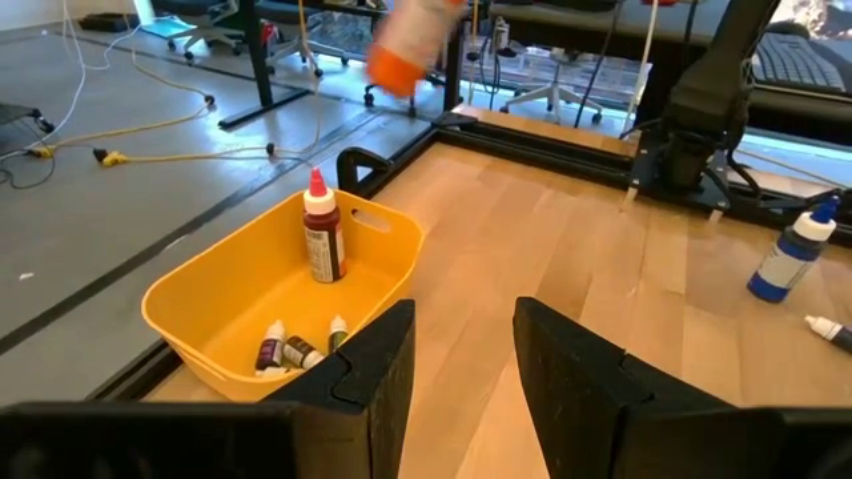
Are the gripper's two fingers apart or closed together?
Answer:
They are apart.
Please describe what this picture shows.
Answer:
A wooden work surface is seen from between two black gripper fingers, with a yellow container holding several bottles on the left, further bottles on the right, and office chairs and cables in the background.
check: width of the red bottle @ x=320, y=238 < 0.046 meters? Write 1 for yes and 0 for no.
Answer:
1
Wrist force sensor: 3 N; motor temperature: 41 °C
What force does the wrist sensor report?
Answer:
The wrist sensor reports a force of 3 N.
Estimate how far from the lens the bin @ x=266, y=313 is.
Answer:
0.402 meters
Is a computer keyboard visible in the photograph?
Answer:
Yes, it is.
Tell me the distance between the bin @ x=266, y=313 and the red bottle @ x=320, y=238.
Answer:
0.086 meters
